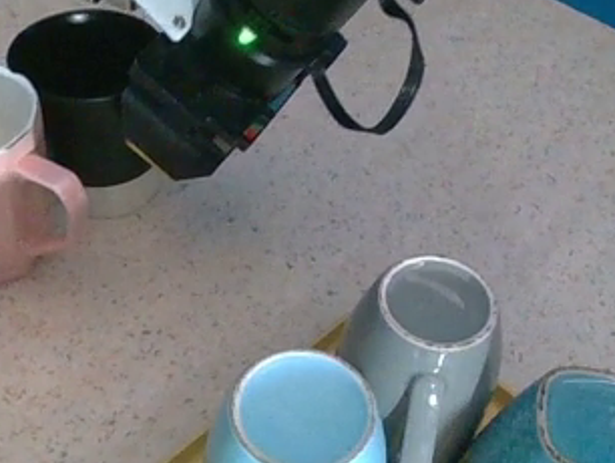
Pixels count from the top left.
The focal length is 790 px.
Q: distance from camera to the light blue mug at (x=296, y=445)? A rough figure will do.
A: Around 29 centimeters.
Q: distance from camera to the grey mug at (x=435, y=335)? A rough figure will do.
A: Around 33 centimeters.
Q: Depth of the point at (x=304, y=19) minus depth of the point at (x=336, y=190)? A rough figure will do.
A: Around -21 centimeters.
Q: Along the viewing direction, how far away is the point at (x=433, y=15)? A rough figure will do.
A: Around 68 centimeters.
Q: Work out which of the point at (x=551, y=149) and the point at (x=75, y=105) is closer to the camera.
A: The point at (x=75, y=105).
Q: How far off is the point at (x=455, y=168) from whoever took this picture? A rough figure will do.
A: Around 55 centimeters.
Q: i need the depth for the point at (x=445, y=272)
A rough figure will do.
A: Around 35 centimeters.
